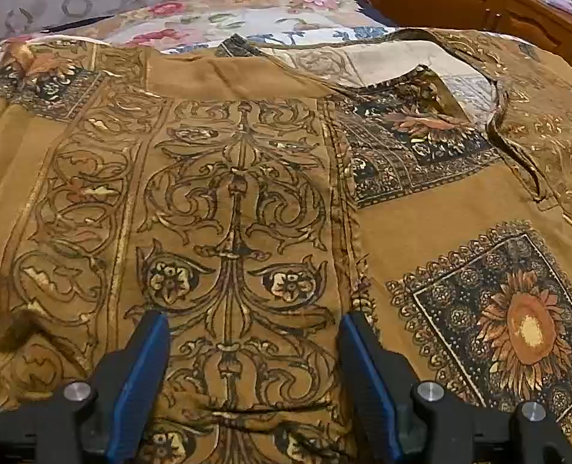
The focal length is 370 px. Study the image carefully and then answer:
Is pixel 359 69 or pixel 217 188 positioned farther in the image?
pixel 359 69

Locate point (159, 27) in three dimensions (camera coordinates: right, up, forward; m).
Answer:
(-0.391, 0.652, 1.000)

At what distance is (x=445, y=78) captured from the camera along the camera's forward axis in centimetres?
26.4

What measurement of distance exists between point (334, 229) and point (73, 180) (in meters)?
0.11

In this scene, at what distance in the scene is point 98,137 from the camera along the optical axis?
14.9 cm

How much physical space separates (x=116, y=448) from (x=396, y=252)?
0.419 ft

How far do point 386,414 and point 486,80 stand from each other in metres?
0.31

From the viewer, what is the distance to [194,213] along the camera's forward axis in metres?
0.14

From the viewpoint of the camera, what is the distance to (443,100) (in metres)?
0.22

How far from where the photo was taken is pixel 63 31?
0.99m

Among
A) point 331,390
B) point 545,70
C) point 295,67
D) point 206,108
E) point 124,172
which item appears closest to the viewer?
point 331,390

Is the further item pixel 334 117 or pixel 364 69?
pixel 364 69

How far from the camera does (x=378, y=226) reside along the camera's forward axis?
0.16m

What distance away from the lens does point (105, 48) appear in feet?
0.65

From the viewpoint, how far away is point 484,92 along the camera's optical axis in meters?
0.26

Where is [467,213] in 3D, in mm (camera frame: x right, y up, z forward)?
(90, 9, 168)

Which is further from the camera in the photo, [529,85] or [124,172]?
[529,85]

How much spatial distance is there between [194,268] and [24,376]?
73 millimetres

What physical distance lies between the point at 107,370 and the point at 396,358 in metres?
0.07

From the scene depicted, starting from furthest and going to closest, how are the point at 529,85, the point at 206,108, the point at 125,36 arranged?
the point at 125,36 → the point at 529,85 → the point at 206,108

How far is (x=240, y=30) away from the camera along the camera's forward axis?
3.277ft

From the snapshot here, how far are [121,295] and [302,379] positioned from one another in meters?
0.07

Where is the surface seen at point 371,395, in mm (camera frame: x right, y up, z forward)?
(21, -40, 83)
